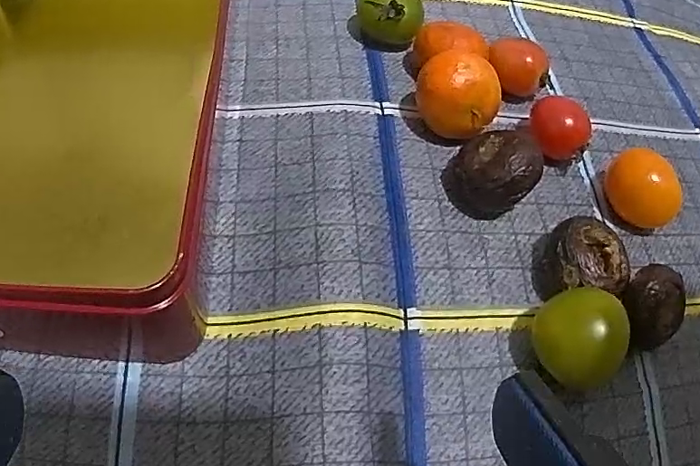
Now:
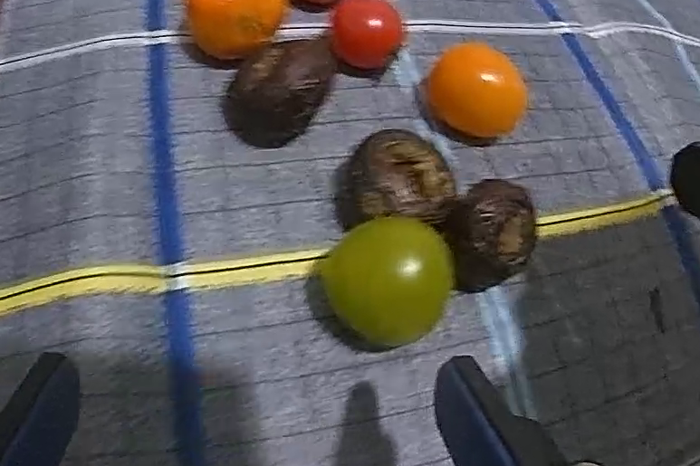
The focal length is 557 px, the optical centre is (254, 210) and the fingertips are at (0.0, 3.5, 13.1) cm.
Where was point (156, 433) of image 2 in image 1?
[392, 447]
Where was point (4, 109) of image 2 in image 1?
[247, 152]
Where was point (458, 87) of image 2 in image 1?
[630, 183]
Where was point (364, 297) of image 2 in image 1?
[564, 351]
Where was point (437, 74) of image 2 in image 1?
[614, 171]
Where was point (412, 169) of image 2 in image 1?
[601, 251]
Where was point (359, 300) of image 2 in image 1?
[559, 353]
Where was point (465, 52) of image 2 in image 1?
[636, 153]
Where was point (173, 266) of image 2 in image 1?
[407, 310]
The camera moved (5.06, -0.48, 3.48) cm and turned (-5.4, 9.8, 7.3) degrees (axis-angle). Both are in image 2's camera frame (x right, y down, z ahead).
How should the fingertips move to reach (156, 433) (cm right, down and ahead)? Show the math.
Match in image 1: (392, 447)
Lens distortion: too large to triangulate
Estimated depth ≈ 14.6 cm
Right of the camera ≈ -2.8 cm
Down from the camera ≈ 6.3 cm
Offset = (right, down, depth) - fingertips = (-2.8, 6.3, 14.6) - (0.0, 3.5, 13.1) = (-2.8, 2.8, 1.5) cm
Would closing now pinch that exact spot? no
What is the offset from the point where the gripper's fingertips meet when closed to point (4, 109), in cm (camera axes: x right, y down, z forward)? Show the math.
Match in image 1: (247, 152)
Lens distortion: too large to triangulate
Estimated depth ≈ 20.4 cm
Right of the camera ≈ -10.0 cm
Down from the camera ≈ -4.1 cm
Offset = (right, down, depth) - fingertips = (-10.0, -4.1, 20.4) - (0.0, 3.5, 13.1) = (-10.0, -7.6, 7.3) cm
Would closing now pinch that exact spot? no
